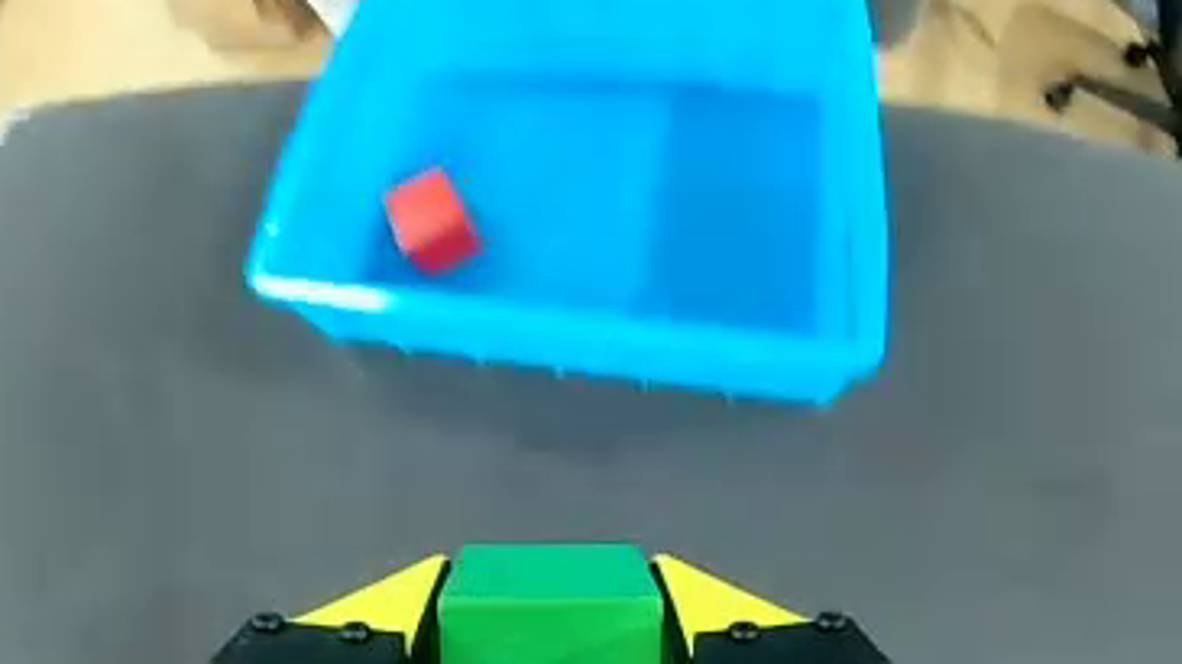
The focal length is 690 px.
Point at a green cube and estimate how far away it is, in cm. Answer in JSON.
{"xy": [548, 629], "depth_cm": 9.6}
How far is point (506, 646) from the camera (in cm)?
9.5
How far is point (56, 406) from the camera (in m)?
0.306
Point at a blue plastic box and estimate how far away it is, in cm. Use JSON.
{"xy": [652, 131], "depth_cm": 31.0}
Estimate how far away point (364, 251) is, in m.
0.308
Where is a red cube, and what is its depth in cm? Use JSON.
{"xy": [429, 218], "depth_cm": 27.9}
